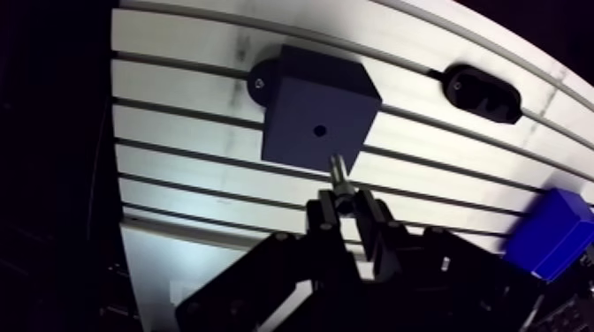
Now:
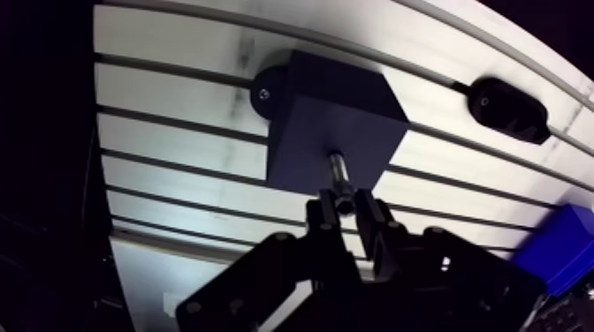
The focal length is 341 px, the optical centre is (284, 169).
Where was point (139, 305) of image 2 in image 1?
[146, 295]
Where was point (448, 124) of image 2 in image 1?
[426, 109]
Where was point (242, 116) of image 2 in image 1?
[241, 104]
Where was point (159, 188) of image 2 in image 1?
[167, 174]
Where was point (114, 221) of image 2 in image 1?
[125, 208]
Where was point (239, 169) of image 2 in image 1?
[239, 153]
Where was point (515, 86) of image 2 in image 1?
[487, 72]
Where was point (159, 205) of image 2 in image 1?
[167, 191]
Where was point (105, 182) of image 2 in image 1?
[118, 170]
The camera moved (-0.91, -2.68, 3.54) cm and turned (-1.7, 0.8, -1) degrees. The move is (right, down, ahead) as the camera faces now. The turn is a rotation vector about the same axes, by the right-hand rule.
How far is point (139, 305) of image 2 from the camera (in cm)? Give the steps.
Match in image 1: (146, 295)
Lens distortion: too large to triangulate
Depth ≈ 49.2 cm
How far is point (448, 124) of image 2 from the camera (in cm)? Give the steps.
Match in image 1: (426, 109)
Lens distortion: too large to triangulate
Depth ≈ 28.1 cm
